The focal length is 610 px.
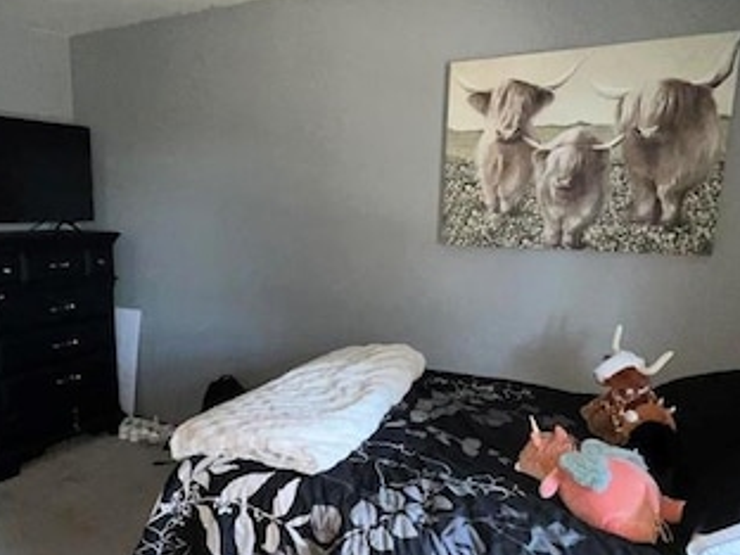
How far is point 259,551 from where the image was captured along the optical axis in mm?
1540

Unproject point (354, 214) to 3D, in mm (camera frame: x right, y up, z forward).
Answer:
(-92, 278, 2931)

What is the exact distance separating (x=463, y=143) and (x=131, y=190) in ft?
6.34

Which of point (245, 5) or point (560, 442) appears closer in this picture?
point (560, 442)

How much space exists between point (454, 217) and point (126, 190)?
6.39 ft

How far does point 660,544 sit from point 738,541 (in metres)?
0.18

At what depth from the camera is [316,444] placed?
5.31 ft

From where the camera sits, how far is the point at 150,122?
3.38 metres

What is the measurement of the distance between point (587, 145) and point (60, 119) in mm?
2933

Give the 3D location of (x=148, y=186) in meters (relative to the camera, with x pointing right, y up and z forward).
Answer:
(-1.27, 0.50, 3.41)

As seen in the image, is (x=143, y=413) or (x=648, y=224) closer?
(x=648, y=224)

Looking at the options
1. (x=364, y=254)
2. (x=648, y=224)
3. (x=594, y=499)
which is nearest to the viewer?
(x=594, y=499)

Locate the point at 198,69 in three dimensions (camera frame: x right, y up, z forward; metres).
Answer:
(-0.92, 1.06, 3.24)

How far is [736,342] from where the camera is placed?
234cm

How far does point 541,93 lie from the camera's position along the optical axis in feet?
8.25

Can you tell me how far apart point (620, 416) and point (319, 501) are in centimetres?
98

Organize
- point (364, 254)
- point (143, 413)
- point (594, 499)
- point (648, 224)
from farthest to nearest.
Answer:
point (143, 413), point (364, 254), point (648, 224), point (594, 499)

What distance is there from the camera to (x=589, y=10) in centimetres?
246

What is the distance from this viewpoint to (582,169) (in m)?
2.47

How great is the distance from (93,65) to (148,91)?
0.47 metres

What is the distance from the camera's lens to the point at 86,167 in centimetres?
343

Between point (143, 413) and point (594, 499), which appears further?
point (143, 413)

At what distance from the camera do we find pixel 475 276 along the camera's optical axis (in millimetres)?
2706
